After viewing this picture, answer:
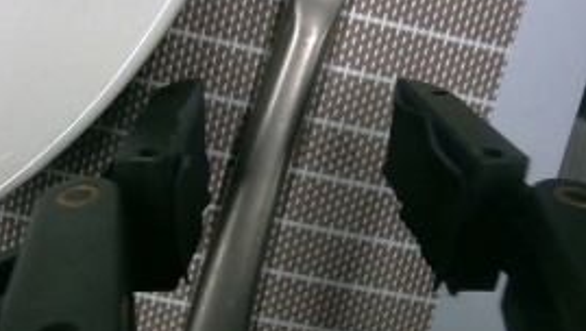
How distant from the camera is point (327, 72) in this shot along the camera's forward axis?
0.114 meters

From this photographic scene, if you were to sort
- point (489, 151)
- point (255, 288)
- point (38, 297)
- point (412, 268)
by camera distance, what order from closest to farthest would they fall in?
point (38, 297) < point (489, 151) < point (255, 288) < point (412, 268)

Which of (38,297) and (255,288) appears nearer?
(38,297)

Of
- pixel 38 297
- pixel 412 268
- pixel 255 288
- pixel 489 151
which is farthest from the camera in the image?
pixel 412 268

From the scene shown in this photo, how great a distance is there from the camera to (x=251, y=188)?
0.113 meters

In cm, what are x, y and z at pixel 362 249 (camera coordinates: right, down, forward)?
(1.8, 2.1, 12.4)

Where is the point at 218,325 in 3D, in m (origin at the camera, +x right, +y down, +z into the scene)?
(-0.016, 0.035, 0.104)

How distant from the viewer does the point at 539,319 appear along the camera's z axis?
0.227 ft

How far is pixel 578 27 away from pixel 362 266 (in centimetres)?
8.0

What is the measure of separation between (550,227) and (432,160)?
0.070 feet

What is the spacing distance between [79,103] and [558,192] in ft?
0.262

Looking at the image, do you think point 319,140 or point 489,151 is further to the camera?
point 319,140

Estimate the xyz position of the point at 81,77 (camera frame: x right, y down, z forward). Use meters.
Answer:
(-0.038, -0.016, 0.081)

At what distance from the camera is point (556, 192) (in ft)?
0.245

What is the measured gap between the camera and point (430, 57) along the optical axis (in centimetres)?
11.5

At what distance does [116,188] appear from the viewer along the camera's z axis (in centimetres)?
7.2

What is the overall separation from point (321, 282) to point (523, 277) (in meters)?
0.060

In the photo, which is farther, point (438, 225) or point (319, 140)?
point (319, 140)

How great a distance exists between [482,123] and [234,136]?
5.7cm

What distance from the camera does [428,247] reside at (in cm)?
8.6

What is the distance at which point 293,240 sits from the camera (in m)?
0.123

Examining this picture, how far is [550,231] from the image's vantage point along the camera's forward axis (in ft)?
0.221

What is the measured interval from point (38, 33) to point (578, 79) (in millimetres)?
125
